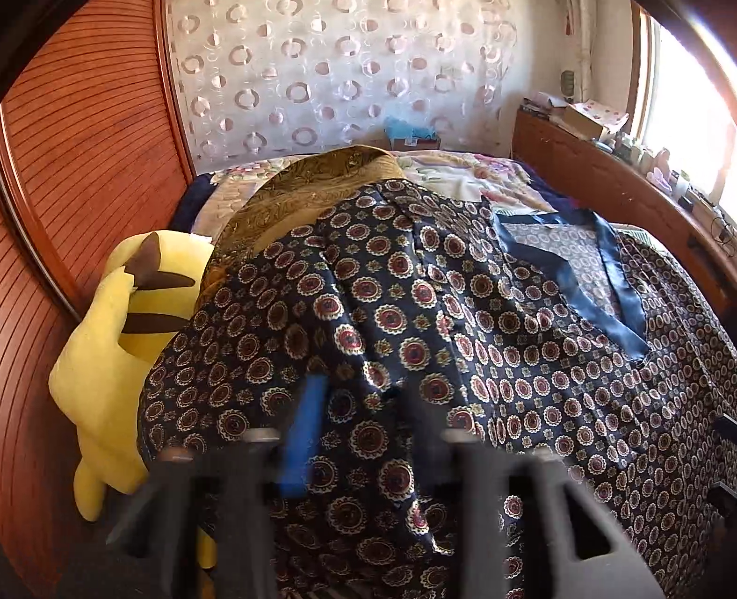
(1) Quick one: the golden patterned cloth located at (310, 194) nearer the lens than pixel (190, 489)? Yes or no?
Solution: no
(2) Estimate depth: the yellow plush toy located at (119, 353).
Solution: It's about 20.3cm away.
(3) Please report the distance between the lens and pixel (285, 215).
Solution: Its depth is about 21.1cm.
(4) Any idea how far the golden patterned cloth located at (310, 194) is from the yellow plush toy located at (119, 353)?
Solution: Estimated: 24.5cm.
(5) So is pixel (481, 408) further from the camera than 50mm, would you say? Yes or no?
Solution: yes
